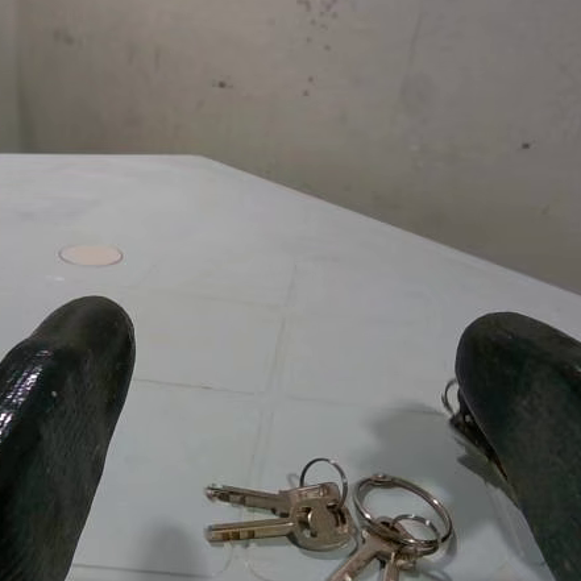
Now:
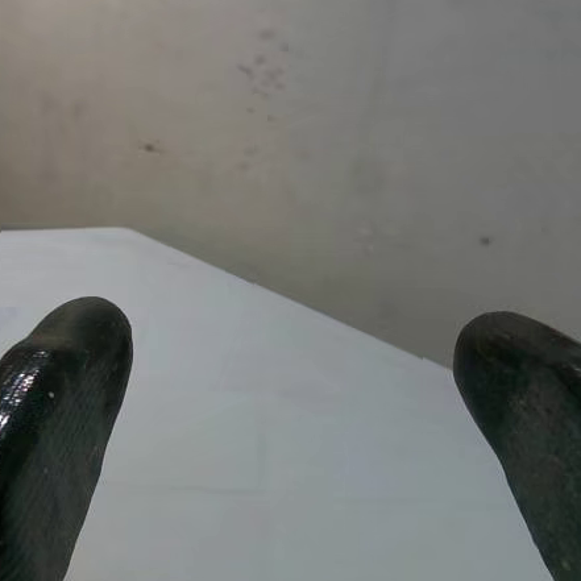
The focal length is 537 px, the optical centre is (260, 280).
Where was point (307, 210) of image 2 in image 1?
[362, 131]
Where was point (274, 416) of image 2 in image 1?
[313, 268]
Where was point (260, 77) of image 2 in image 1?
[319, 8]
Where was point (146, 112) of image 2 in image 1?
[217, 51]
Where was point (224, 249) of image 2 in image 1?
[287, 173]
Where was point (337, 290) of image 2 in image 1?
[389, 205]
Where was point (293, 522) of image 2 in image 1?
[317, 319]
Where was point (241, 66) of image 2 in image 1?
[302, 0]
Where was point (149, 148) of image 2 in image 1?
[221, 84]
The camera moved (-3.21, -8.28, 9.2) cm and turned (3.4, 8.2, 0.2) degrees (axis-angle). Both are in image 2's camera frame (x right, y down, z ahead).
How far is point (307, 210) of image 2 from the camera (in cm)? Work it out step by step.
Same point in image 1: (362, 131)
Lens distortion: small
With the camera's turn undone = (362, 131) rotated by (-3.4, -8.2, -0.2) degrees = (283, 167)
Shift in y = 167 − 210 = -43 px
Pixels from centre = 167 − 280 = -113 px
Depth = (focal length × move down − pixels from centre × move ahead) ÷ shift = (537 × (-8.28) − (-113) × 9.2) ÷ (-43) = (-4446.36 − (-1039.6)) ÷ (-43) = -3406.76 ÷ (-43) = 79.2 cm
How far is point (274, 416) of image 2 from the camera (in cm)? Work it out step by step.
Same point in image 1: (313, 268)
Lens distortion: small
With the camera's turn undone = (313, 268) rotated by (-3.4, -8.2, -0.2) degrees = (236, 300)
Shift in y = 300 − 416 = -116 px
Pixels from centre = 300 − 280 = 20 px
Depth = (focal length × move down − pixels from centre × move ahead) ÷ shift = (537 × (-8.28) − 20 × 9.2) ÷ (-116) = (-4446.36 − 184) ÷ (-116) = -4630.36 ÷ (-116) = 39.9 cm
